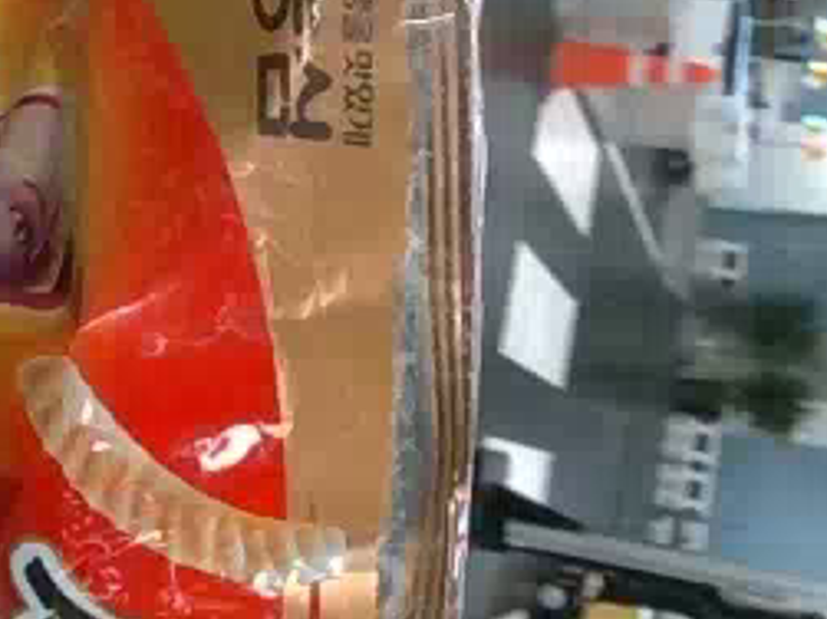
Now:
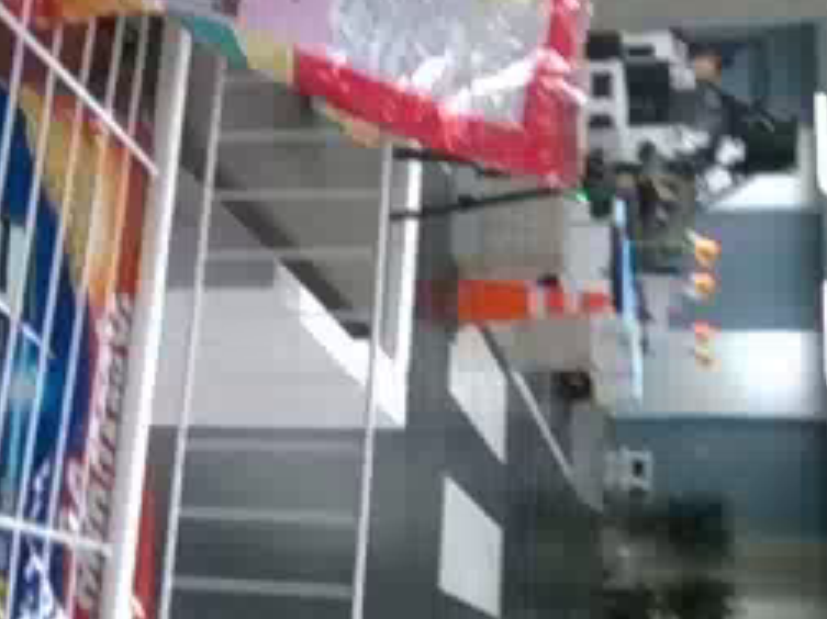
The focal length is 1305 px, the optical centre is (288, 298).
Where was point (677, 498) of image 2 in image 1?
[765, 295]
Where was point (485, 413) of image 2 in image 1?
[573, 187]
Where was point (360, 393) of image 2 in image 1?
hidden
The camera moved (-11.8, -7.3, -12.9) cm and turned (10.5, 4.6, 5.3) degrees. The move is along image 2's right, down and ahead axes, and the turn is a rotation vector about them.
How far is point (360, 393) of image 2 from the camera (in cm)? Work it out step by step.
In image 1: hidden, so can't triangulate
Depth by eye ≈ 223.5 cm
